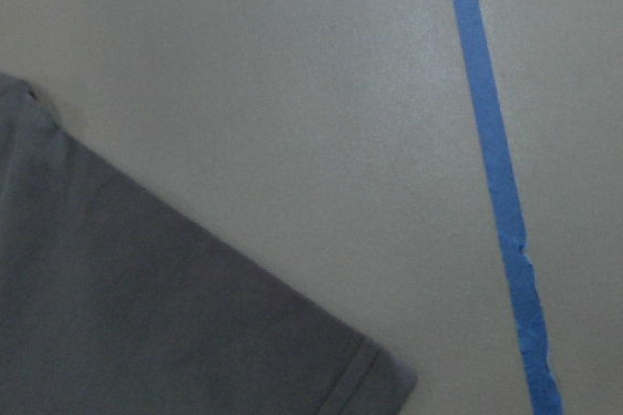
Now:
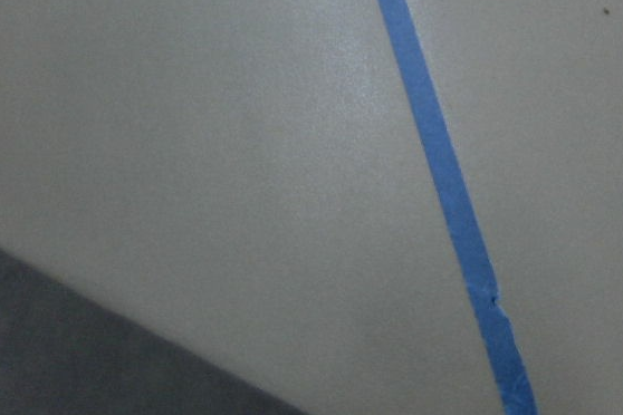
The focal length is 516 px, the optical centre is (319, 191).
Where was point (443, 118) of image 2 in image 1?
[495, 87]
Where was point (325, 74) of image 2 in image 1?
[393, 39]
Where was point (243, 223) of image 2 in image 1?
[309, 161]
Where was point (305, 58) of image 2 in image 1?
[377, 24]
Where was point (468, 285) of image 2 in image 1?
[500, 233]
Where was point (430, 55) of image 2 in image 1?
[490, 29]
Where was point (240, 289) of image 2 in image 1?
[301, 215]
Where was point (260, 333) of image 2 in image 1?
[315, 252]
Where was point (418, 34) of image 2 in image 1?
[481, 9]
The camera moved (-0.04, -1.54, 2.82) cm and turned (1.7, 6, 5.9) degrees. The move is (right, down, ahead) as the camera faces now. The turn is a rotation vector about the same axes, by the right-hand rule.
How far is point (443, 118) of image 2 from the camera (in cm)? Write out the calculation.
Same point in image 1: (495, 87)
Lens distortion: small
Corrected for the turn = (495, 87) rotated by (-1.7, -6, -5.9) degrees = (425, 91)
Parallax in y = 91 - 118 = -27 px
Pixels from centre = 91 - 191 = -100 px
Depth = (focal length * move down - pixels from centre * move ahead) / parallax = (516 * (-1.54) - (-100) * 2.82) / (-27) = (-794.64 - (-282)) / (-27) = -512.64 / (-27) = 19.0 cm
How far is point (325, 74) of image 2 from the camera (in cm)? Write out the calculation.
Same point in image 1: (393, 39)
Lens distortion: small
Corrected for the turn = (393, 39) rotated by (-1.7, -6, -5.9) degrees = (323, 53)
Parallax in y = 53 - 74 = -21 px
Pixels from centre = 53 - 191 = -138 px
Depth = (focal length * move down - pixels from centre * move ahead) / parallax = (516 * (-1.54) - (-138) * 2.82) / (-21) = (-794.64 - (-389.16)) / (-21) = -405.48 / (-21) = 19.3 cm
